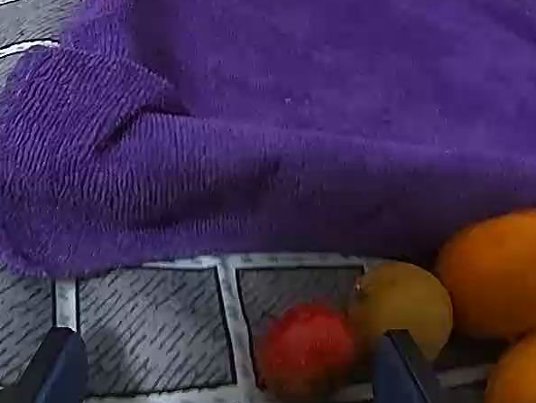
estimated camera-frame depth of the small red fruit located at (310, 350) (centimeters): 11.4
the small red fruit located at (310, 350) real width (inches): 0.9
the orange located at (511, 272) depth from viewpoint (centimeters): 12.3
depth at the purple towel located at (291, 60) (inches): 7.8
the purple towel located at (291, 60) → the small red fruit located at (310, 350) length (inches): 4.6
